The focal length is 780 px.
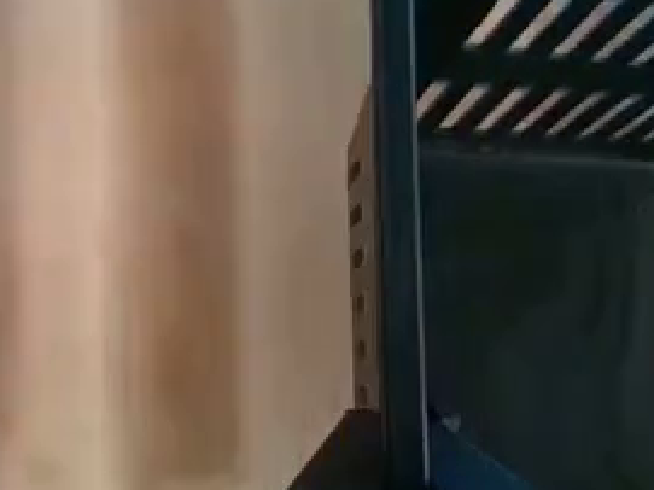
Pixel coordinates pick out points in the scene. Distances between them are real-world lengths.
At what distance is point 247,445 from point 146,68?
0.136 meters

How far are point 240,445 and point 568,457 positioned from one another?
125mm

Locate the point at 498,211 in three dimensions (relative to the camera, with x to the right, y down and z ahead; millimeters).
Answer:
(42, -8, 193)

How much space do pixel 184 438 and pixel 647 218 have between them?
0.164 m

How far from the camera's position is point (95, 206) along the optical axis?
262 millimetres

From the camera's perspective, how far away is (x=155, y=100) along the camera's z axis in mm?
272

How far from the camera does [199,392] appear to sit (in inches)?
10.66

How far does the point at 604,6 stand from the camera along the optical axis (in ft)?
0.427

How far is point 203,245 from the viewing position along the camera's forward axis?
275 millimetres

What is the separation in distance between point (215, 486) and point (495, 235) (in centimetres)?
14.2

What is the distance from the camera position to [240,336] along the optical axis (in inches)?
10.94

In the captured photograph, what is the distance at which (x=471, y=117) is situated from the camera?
17.5 centimetres

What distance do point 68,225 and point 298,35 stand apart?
108mm

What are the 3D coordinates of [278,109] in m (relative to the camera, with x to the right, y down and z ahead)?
(-0.018, -0.048, 0.289)

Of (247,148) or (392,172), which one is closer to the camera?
(392,172)

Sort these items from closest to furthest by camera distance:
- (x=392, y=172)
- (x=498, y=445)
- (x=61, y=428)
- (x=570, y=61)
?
(x=392, y=172) → (x=570, y=61) → (x=498, y=445) → (x=61, y=428)

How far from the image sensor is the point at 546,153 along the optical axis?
198 mm

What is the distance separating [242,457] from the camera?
27.5cm

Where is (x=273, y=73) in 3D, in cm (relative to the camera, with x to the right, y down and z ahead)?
(-1.9, -6.1, 28.9)

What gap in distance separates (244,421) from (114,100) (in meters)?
0.119

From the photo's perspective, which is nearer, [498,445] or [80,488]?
[498,445]

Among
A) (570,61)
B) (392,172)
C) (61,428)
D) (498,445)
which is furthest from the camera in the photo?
(61,428)

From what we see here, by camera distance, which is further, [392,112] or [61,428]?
[61,428]
